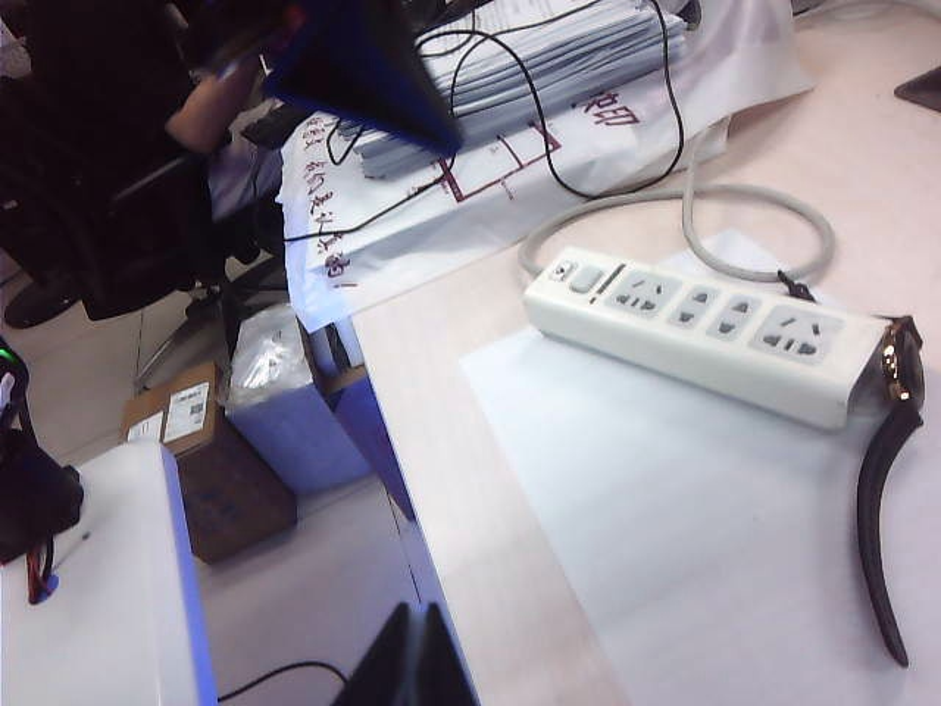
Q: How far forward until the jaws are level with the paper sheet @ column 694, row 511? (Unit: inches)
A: 6.9 in ahead.
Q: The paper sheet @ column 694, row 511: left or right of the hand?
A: It's right for the paper sheet @ column 694, row 511.
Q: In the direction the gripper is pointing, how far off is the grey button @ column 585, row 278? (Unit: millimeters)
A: Around 318 mm forward.
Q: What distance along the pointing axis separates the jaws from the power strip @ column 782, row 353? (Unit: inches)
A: 8.7 in forward.
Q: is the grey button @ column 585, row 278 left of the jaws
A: Nope
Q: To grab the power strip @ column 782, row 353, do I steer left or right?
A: Right!
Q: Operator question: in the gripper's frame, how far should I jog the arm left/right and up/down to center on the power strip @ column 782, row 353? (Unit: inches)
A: It's 6.0 in right and 3.6 in down in the gripper's frame.
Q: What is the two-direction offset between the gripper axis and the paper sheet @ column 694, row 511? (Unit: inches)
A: To line the gripper up with the paper sheet @ column 694, row 511 in its own frame, it should move 4.3 in right and 6.0 in down.
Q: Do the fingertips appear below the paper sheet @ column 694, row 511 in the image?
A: Yep.
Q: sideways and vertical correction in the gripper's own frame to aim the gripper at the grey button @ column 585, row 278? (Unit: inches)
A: The in-plane displacement from the gripper axis to the grey button @ column 585, row 278 amounts to 2.7 in right and 3.8 in down.
